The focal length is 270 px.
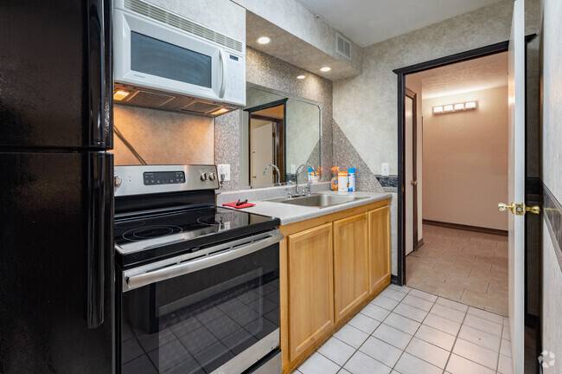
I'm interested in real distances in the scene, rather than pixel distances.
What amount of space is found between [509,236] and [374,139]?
1.36 m

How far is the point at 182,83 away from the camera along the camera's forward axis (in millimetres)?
1318

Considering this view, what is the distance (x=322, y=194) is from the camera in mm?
2582

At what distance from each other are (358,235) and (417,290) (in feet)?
3.34

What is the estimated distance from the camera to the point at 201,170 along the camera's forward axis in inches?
66.9

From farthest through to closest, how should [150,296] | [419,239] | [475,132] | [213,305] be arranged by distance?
[475,132], [419,239], [213,305], [150,296]

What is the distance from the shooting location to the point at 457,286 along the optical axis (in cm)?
261

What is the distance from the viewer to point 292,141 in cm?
266

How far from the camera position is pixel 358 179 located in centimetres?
289

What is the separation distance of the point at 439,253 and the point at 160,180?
11.8 feet

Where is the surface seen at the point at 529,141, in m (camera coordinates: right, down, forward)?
(1.68, -0.31, 1.84)

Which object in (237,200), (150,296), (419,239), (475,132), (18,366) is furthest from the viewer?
(475,132)

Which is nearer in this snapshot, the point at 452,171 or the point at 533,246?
the point at 533,246

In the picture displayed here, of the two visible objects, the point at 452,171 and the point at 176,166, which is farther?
the point at 452,171

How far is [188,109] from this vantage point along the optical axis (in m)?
1.69

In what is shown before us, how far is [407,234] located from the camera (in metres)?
3.40

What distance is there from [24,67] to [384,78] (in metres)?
2.75

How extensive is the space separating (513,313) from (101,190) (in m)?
2.07

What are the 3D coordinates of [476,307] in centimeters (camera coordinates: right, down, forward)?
(162, 100, 225)

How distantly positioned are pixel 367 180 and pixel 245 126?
1408 millimetres

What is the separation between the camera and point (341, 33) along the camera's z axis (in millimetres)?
2504

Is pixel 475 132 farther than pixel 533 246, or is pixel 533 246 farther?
pixel 475 132

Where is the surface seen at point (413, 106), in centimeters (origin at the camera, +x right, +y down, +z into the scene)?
(175, -106, 358)
